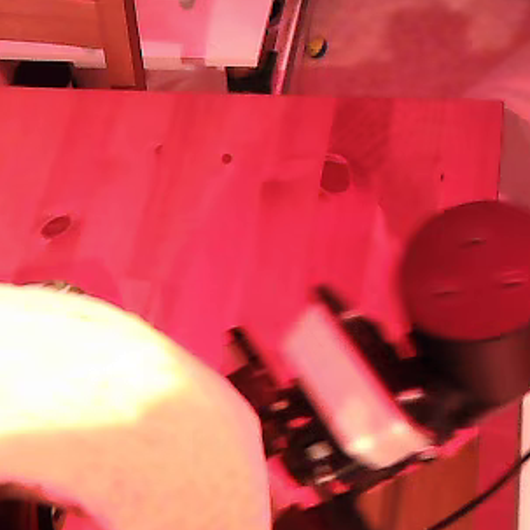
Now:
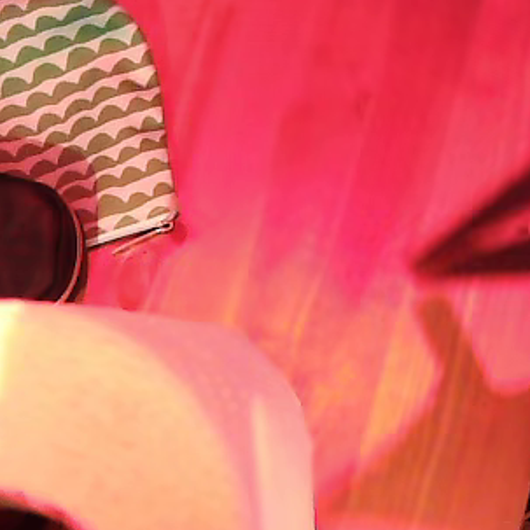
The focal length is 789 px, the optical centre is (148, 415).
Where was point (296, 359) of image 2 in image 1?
out of view
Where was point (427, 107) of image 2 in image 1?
hidden
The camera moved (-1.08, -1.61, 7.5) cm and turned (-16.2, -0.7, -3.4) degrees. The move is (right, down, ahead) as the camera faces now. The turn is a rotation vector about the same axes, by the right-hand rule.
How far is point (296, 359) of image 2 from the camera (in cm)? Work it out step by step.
Match in image 1: out of view, so can't triangulate
Estimated depth: about 43.9 cm
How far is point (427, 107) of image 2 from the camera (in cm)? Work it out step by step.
Match in image 1: hidden, so can't triangulate
Estimated depth: about 45.1 cm
